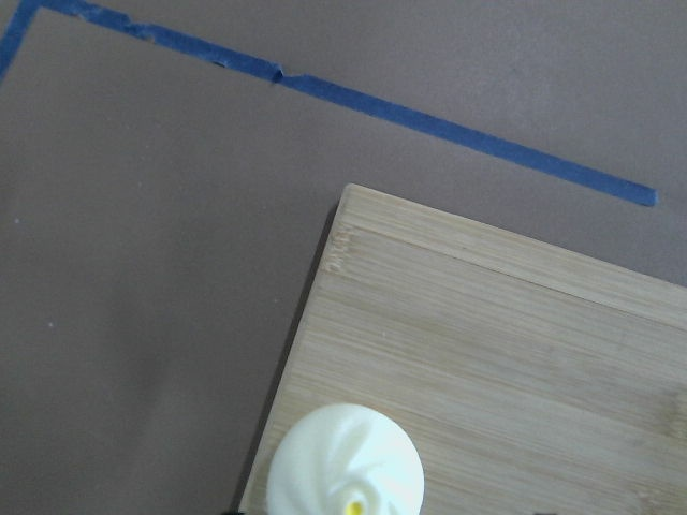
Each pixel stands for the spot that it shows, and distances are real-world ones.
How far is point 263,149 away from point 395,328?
106 millimetres

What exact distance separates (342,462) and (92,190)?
0.17 meters

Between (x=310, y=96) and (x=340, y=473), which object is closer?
(x=340, y=473)

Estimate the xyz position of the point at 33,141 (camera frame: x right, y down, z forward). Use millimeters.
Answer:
(-146, -54, 233)

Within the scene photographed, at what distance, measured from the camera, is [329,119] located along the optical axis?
0.799 ft

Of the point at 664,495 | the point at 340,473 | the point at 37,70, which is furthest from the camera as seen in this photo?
the point at 37,70

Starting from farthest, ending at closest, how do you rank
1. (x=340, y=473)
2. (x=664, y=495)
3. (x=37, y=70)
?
(x=37, y=70)
(x=664, y=495)
(x=340, y=473)

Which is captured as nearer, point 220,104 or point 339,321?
point 339,321

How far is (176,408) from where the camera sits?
0.713 feet

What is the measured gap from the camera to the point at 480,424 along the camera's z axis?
0.21 metres

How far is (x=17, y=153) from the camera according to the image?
231 mm

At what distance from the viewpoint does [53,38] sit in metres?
0.24

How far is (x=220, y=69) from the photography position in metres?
0.24

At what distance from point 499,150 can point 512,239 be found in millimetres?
51

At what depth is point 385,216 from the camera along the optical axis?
221mm

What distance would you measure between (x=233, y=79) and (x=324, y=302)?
120 millimetres

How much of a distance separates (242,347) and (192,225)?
61mm

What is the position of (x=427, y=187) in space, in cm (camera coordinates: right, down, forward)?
(4.0, -3.3, 24.1)

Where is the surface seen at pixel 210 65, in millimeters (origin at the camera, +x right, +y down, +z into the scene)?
(-66, -94, 244)

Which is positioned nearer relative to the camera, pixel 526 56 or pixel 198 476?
pixel 198 476

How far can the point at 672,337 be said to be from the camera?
0.22m

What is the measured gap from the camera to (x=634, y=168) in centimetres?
25.0

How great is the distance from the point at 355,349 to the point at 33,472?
14.6cm
